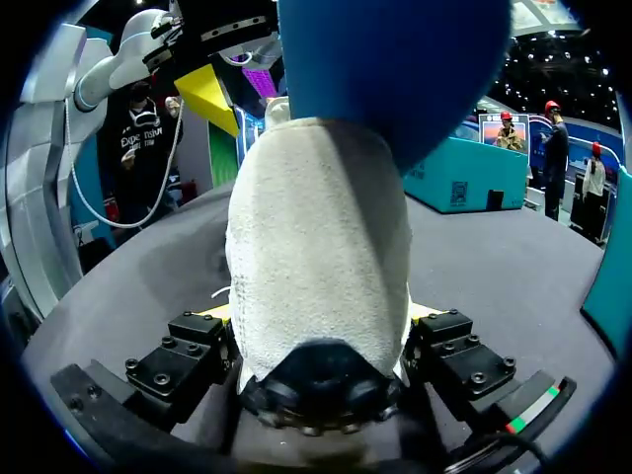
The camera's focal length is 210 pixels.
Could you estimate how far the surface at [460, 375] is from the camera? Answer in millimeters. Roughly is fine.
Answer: Around 39 millimetres.
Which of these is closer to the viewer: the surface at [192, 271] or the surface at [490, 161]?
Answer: The nearer one is the surface at [192, 271].
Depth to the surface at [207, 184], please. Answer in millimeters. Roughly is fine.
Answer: The surface at [207, 184] sits about 3842 millimetres away.
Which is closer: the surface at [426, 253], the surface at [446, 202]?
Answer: The surface at [426, 253] sits closer.
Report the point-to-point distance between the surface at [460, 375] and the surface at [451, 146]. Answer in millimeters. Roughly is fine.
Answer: 361 millimetres
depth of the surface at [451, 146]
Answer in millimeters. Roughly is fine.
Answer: Roughly 290 millimetres.
